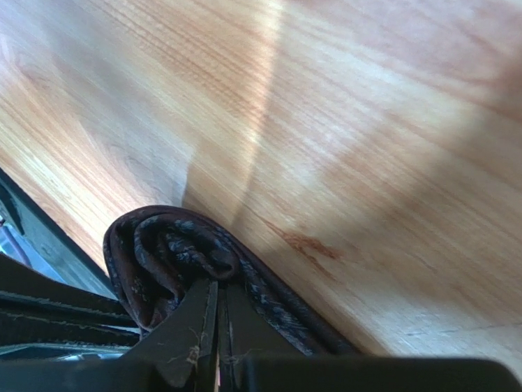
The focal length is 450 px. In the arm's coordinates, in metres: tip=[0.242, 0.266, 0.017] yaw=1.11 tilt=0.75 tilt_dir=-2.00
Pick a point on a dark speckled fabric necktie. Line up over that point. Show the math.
Dark speckled fabric necktie: pixel (170, 247)
Where the gripper would land: (236, 267)
Offset right in the picture ≈ -0.015 m
Offset up in the picture ≈ 0.014 m
Picture right, in the arm's axes = (cos(yaw), sin(yaw)) = (cos(1.11), sin(1.11)) = (0.445, 0.896)
Picture up, in the arm's axes = (-sin(yaw), cos(yaw)) = (-0.896, 0.445)
Move = offset right × picture right + offset up × picture up = -0.015 × (0.445, 0.896) + 0.014 × (-0.896, 0.445) = (-0.019, -0.007) m
Goal = tip + move = (0.242, 0.266) + (-0.019, -0.007) = (0.223, 0.259) m
Length of the move = √((-0.019)² + (-0.007)²) = 0.02025 m
Already lined up (within 0.02 m)? 0.02025 ≥ 0.02, so no
